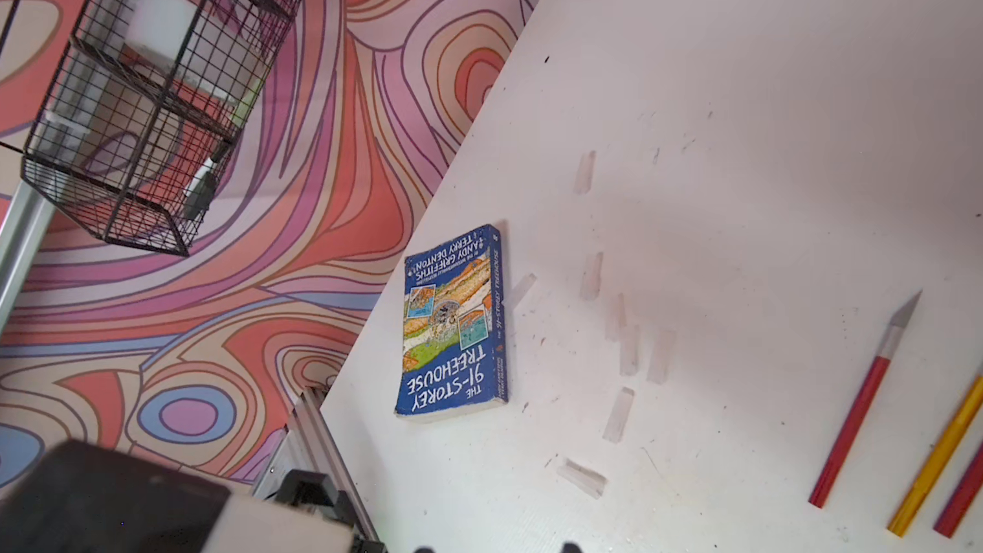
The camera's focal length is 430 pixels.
If the small whitish cap near (901,315) were turned to face the blue paperback book, would it be facing to the left or right in the photo?
left
A shout from the camera bounces off each object. Which of the blue paperback book or the small whitish cap near (901,315) sends its echo back slower?
the blue paperback book
If this photo were rotated 180 degrees, would the small whitish cap near (901,315) end up left of centre?
yes
If a photographer sorted just the small whitish cap near (901,315) and the blue paperback book into near and far layers, would the blue paperback book go in the foreground or the background?
the background
